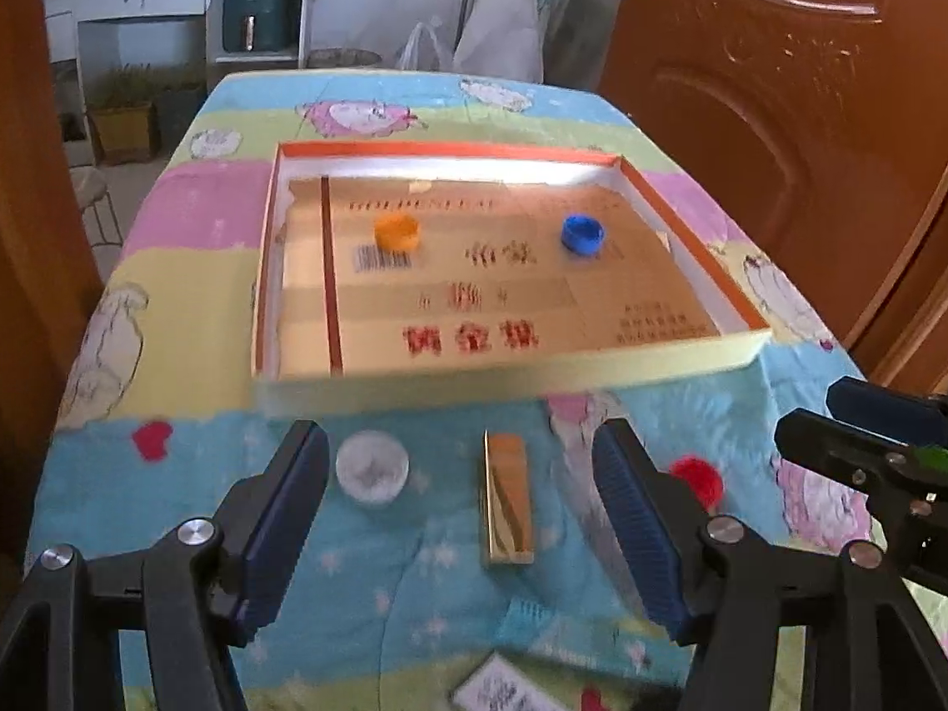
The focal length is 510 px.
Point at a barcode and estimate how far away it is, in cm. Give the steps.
Location: (369, 256)
Edge pixels: (354, 259), (409, 254)
Size in pixels = √((409 - 354)² + (259 - 254)²) = 55 px
Actual size ≈ 3.5 cm
Distance = focal length × actual size / size in pixels = 510 × 3.5 / 55 = 32.5 cm
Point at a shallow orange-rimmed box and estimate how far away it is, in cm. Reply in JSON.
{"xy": [490, 312], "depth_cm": 29.9}
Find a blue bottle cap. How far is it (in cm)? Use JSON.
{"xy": [582, 233], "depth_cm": 36.3}
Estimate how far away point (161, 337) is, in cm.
23.9
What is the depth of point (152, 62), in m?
1.559
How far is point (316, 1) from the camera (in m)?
1.706
